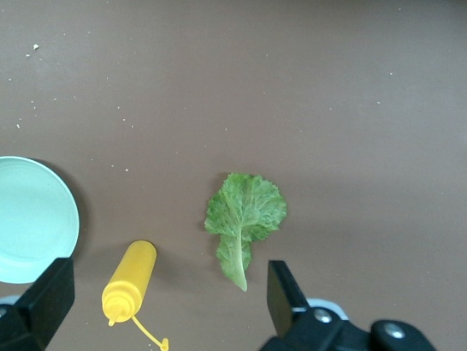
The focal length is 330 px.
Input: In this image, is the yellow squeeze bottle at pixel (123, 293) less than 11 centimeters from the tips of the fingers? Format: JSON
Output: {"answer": false}
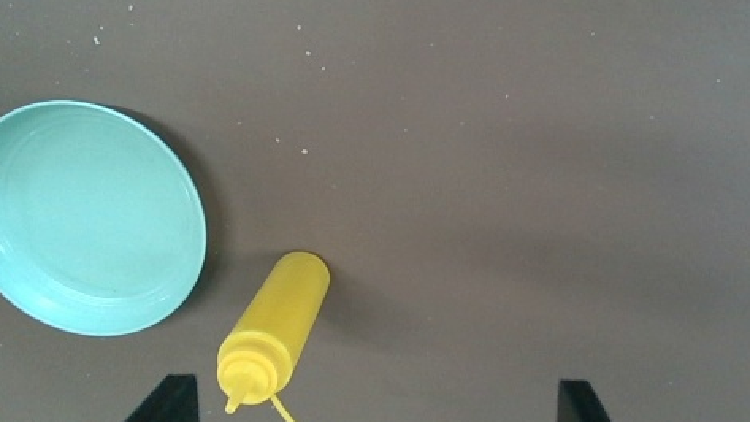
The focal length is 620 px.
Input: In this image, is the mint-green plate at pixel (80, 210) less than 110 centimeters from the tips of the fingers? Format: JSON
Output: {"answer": true}
